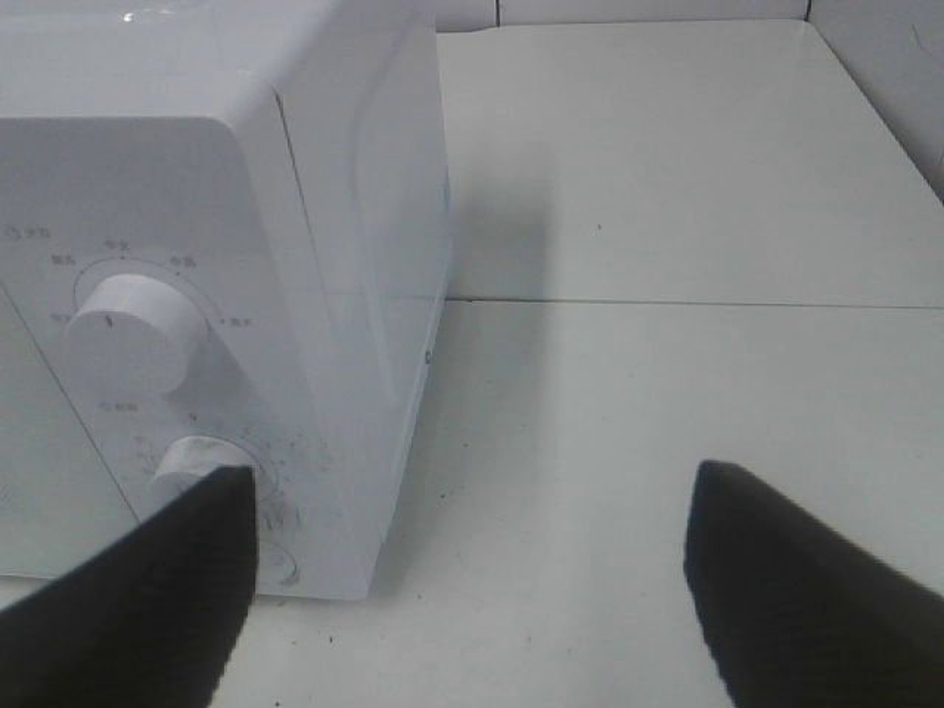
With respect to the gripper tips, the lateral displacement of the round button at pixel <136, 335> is 0.100 meters left.
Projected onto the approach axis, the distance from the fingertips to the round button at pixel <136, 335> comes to 0.111 meters.
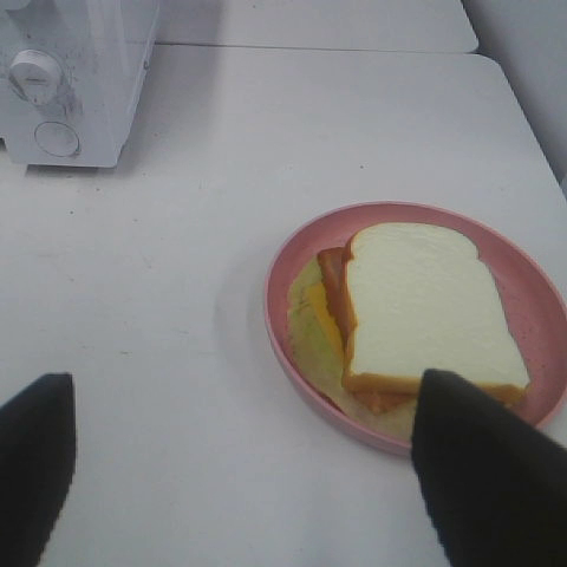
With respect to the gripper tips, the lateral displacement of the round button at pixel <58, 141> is 0.152 meters left.
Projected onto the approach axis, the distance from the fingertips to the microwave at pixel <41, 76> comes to 0.369 meters.
